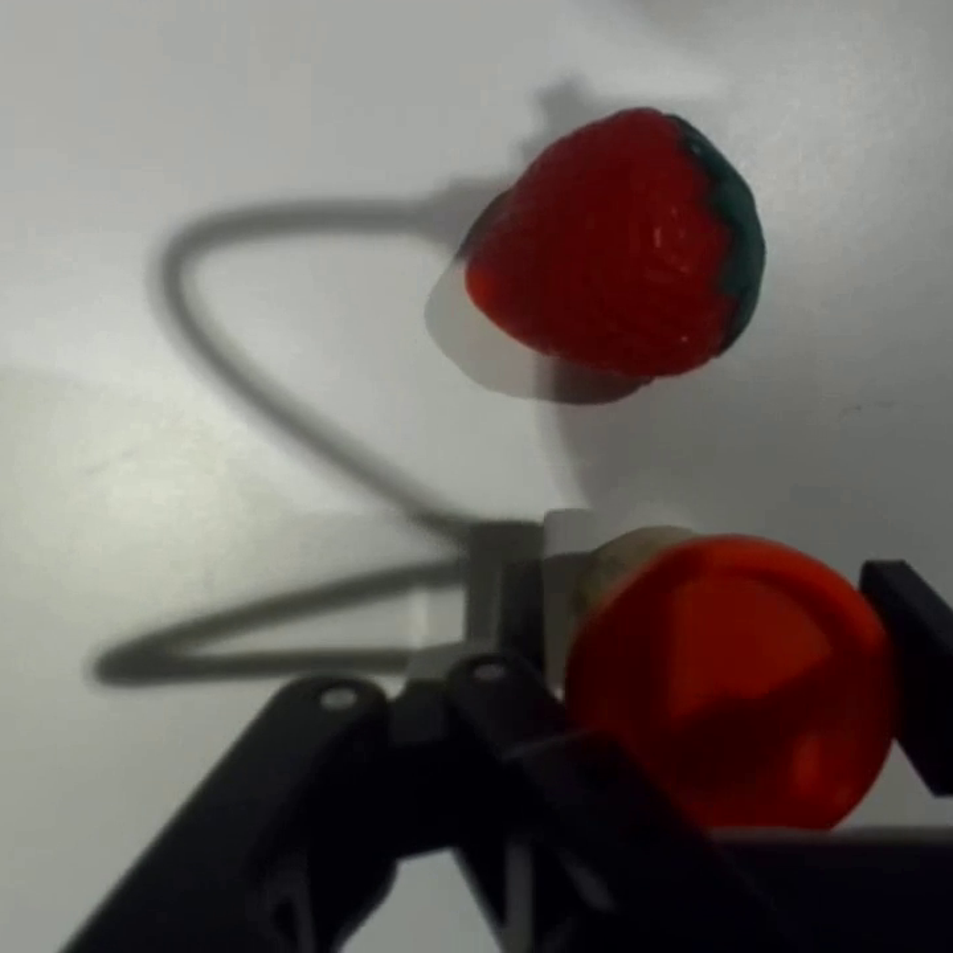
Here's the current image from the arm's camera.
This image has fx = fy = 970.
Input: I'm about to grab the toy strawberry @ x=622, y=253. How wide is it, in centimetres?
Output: Approx. 4.4 cm.
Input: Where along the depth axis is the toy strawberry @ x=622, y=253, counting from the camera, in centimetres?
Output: Approx. 14.8 cm.
